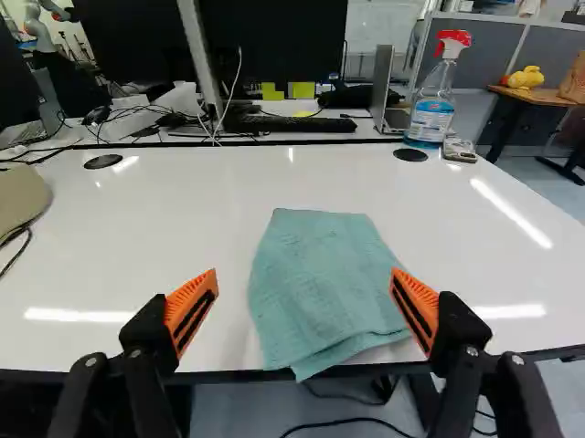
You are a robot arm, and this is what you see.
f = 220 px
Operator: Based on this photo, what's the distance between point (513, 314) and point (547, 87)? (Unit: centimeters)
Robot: 332.7
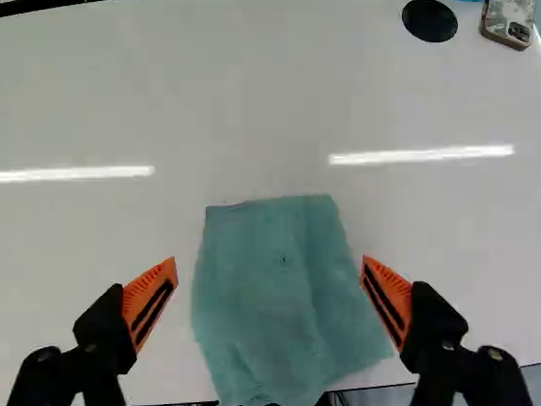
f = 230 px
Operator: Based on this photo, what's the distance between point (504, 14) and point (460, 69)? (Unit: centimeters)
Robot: 13.4
